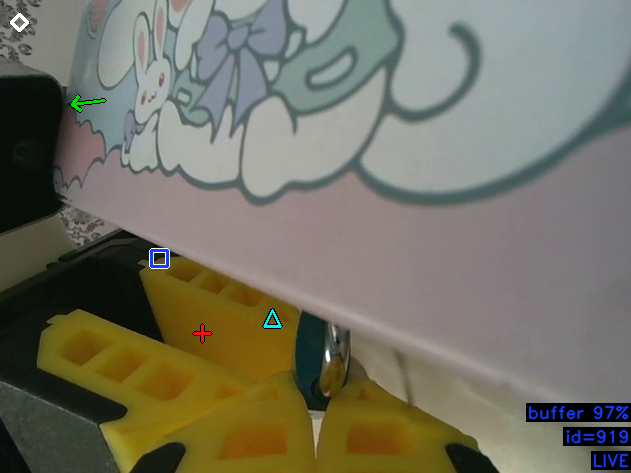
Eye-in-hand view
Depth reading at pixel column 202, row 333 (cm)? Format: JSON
{"result_cm": 12.1}
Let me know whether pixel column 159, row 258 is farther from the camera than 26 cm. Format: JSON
{"result": false}
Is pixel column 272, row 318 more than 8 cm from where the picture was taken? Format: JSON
{"result": true}
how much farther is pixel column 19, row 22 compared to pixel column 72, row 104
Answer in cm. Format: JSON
{"result_cm": 39.8}
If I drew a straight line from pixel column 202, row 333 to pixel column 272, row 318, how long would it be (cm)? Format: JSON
{"result_cm": 2.4}
